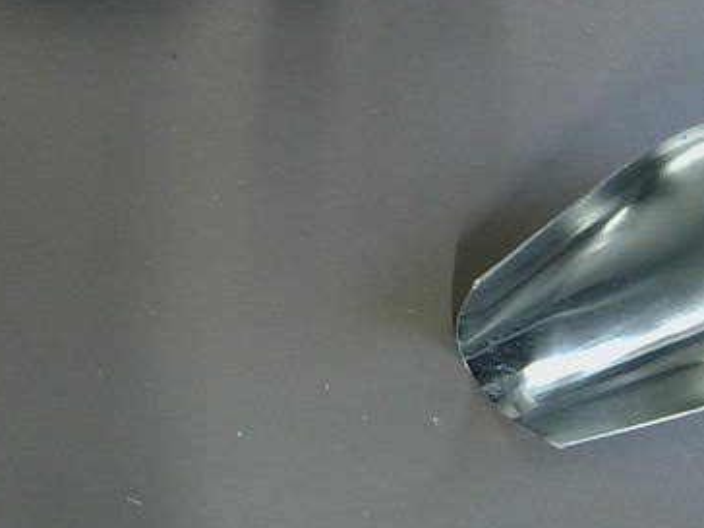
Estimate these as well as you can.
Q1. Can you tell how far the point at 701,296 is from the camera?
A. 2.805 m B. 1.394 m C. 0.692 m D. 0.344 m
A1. D

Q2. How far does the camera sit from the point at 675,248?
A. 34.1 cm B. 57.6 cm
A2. A

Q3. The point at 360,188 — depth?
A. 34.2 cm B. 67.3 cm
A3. A

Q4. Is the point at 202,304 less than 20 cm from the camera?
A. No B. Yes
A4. A

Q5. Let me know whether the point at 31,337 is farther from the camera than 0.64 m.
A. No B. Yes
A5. A

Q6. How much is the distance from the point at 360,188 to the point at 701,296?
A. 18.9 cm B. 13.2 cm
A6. B

